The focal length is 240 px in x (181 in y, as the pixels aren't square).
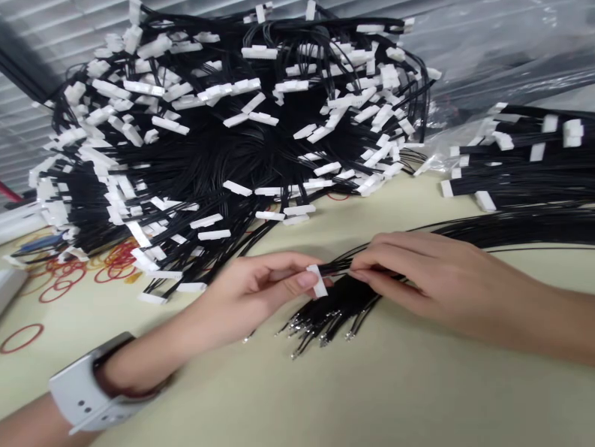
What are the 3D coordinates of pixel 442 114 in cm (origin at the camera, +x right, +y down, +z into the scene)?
(20.6, -20.6, 34.3)

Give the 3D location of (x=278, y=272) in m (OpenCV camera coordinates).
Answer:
(-0.017, 0.055, 0.198)

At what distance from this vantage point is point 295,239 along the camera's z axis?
0.865 ft

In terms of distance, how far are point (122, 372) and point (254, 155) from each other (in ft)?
0.866

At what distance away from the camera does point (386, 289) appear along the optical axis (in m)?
0.157

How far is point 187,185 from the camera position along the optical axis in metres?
0.245

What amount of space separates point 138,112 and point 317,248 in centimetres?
27.2

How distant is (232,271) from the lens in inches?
6.34

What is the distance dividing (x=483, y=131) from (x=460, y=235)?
7.39 inches

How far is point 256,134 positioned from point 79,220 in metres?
0.318

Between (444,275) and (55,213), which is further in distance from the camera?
(55,213)

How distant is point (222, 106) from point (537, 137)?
323mm

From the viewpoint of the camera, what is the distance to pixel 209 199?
25.2 centimetres

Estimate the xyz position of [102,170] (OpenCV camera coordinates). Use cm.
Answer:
(-18.2, -6.5, 21.5)

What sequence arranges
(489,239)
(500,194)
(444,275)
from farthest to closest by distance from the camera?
(500,194) > (489,239) > (444,275)

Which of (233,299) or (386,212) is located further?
(386,212)

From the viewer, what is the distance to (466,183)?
0.877 ft

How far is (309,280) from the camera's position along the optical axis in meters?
0.170

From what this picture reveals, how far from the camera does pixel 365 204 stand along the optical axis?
0.291 metres

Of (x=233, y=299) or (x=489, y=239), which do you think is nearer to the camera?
(x=233, y=299)

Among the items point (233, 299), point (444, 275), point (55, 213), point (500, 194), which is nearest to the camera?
point (444, 275)

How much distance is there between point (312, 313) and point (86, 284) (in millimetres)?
283

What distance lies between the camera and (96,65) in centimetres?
19.6
